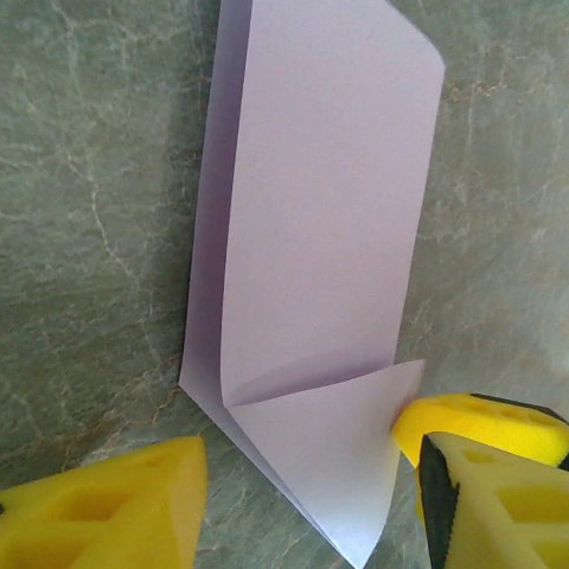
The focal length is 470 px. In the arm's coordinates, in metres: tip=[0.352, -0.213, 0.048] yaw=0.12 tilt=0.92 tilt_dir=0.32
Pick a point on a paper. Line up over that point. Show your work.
Paper: at (326, 85)
Spot straight below the gripper: (208, 406)
Error right in the picture ≈ 0.044 m
Error up in the picture ≈ 0.075 m
Picture right, in the arm's axes = (cos(yaw), sin(yaw)) = (cos(0.12), sin(0.12)) = (0.993, 0.120)
Picture up, in the arm's axes = (-sin(yaw), cos(yaw)) = (-0.120, 0.993)
Move = error right × picture right + error up × picture up = 0.044 × (0.993, 0.120) + 0.075 × (-0.120, 0.993) = (0.035, 0.080) m
Goal = tip + move = (0.352, -0.213) + (0.035, 0.080) = (0.387, -0.133) m
Distance to move = √(0.035² + 0.080²) = 0.087 m
Lined up before the move (within 0.02 m)? 0.087 ≥ 0.02, so no
